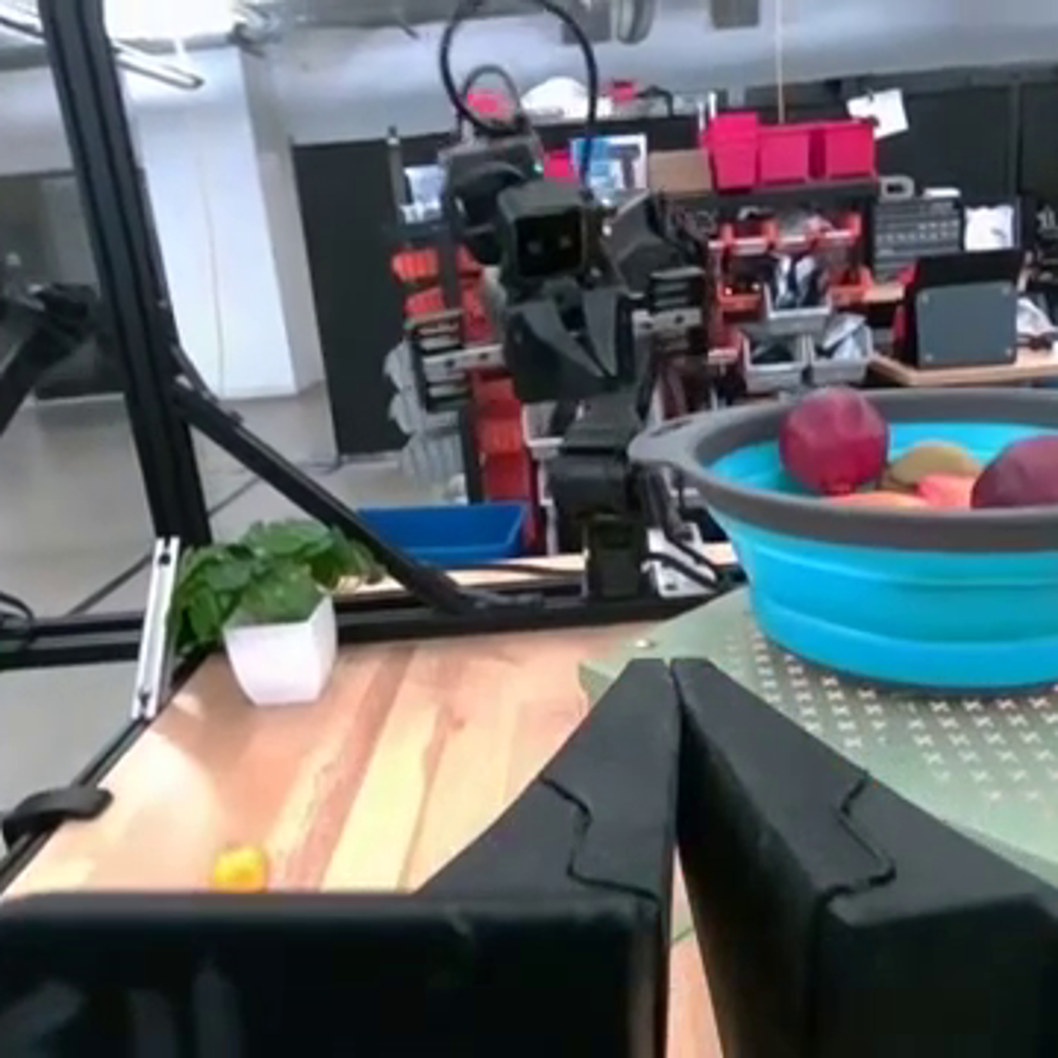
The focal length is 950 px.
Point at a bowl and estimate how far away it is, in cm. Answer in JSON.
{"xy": [956, 601], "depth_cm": 29.7}
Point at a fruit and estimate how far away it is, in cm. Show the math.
Location: (833, 442)
Endpoints: (780, 442), (886, 442)
Size in the image = 886 - 780 = 106 px
Physical size ~ 4.5 cm
Distance from the camera = focal length * physical size / size in the image = 950 * 4.5 / 106 = 40.3 cm
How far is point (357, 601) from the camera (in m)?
0.845
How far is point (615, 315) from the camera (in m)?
0.550
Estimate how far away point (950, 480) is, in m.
0.376
